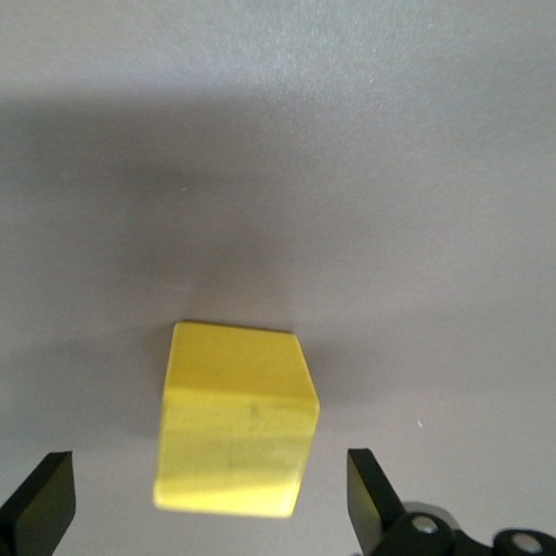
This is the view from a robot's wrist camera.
to reach the yellow block the gripper should move how much each direction in its frame
Answer in millimetres. Format: JSON Count left and down and forward as positive.
Answer:
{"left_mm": -10, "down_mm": -25, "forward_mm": -22}
